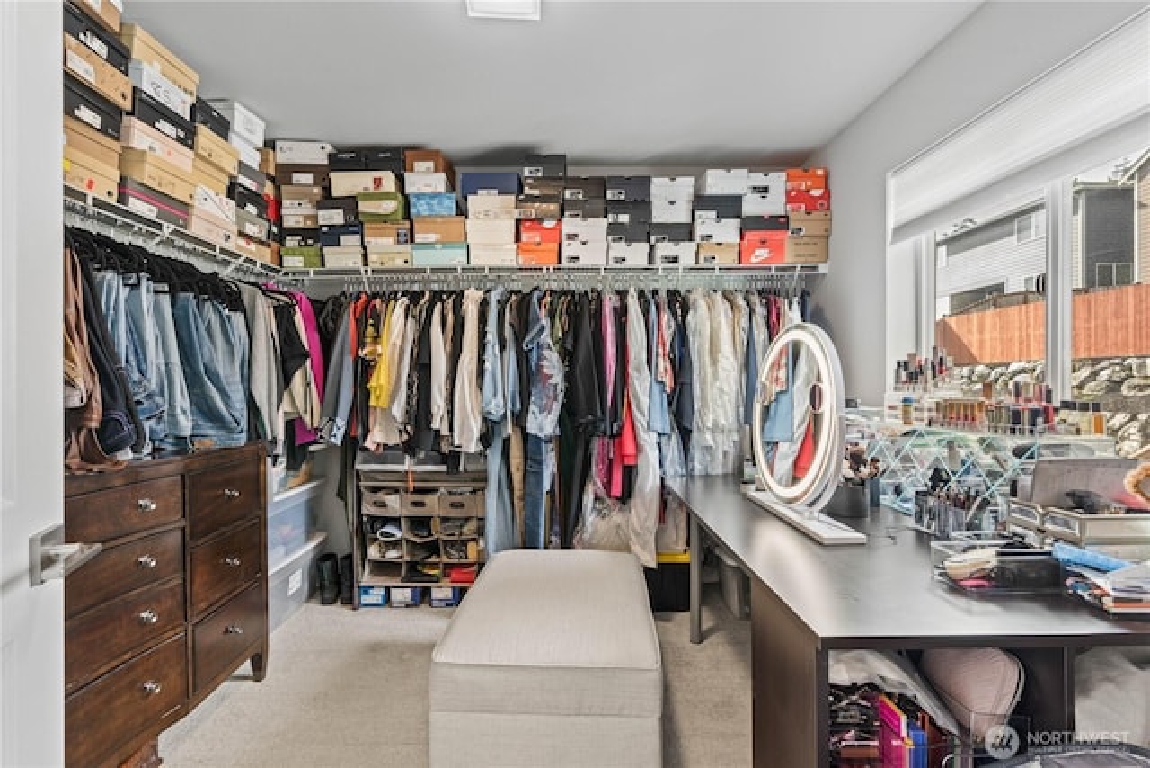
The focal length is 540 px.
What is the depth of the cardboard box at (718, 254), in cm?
294.7
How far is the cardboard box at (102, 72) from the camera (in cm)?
164.3
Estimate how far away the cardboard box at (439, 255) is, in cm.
289.5
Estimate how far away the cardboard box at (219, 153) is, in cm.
222.7
